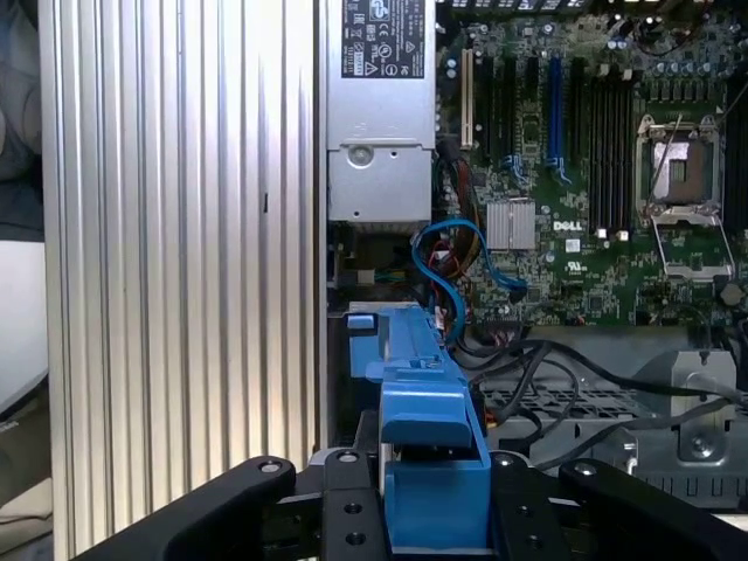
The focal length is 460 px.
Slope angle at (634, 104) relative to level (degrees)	5 deg
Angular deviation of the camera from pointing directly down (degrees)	1 deg
